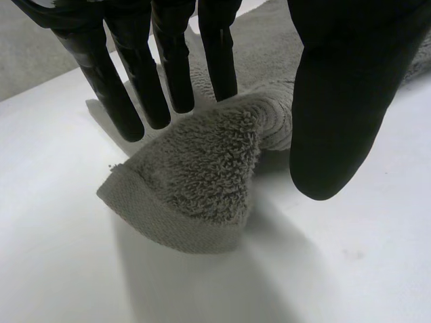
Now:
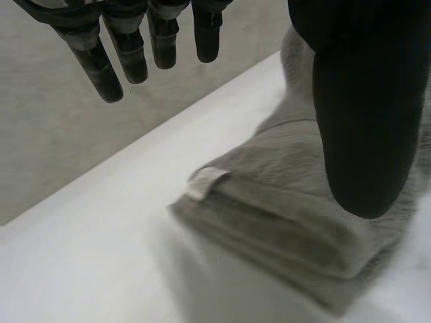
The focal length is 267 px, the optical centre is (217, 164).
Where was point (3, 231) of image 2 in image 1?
[45, 86]
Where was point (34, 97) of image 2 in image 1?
out of view
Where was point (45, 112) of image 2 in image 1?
out of view
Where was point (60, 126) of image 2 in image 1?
out of view
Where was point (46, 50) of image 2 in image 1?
out of view
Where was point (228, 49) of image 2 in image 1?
out of view
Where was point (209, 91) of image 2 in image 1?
out of view
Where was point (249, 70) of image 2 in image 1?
out of view
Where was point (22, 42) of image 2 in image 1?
out of view
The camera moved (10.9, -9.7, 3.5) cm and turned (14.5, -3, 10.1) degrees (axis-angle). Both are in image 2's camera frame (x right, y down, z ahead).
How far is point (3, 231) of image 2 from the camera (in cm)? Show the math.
Same point in image 1: (45, 86)
Lens distortion: small
With the camera's turn undone = (45, 86) rotated by (-14.5, 3, -10.1) degrees = (64, 185)
Parallax in x = 64 - 3 = 61 px
Pixels from centre = 64 - 217 = -153 px
Depth = (focal length × move right - pixels from centre × move ahead) / parallax = (267 × 10.9 - (-153) × 3.5) / 61 = (2910.3 - (-535.5)) / 61 = 3445.8 / 61 = 56.5 cm
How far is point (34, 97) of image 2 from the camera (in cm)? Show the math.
Same point in image 1: out of view, so can't triangulate
Depth by eye ≈ 58.7 cm
